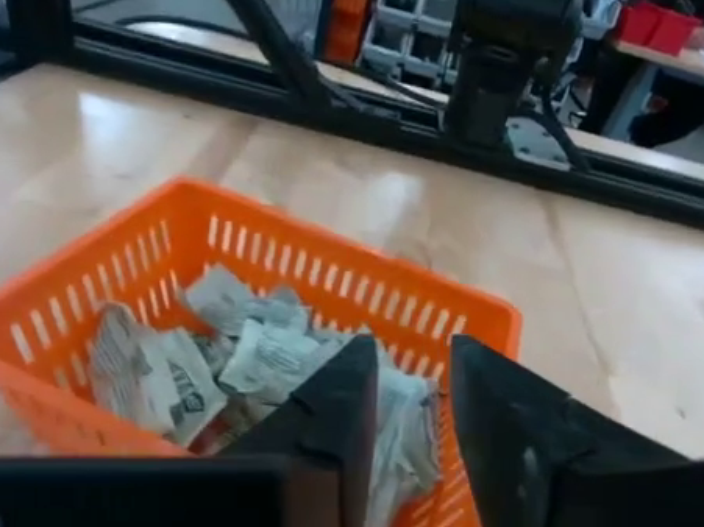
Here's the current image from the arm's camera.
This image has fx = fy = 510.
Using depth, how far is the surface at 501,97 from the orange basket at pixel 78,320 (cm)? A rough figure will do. 34
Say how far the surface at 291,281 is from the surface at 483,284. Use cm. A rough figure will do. 13
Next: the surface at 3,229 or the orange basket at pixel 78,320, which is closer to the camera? orange basket at pixel 78,320
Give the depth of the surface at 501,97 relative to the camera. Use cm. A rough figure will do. 39
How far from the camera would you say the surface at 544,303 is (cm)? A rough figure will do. 30
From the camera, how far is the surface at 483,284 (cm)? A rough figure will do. 30
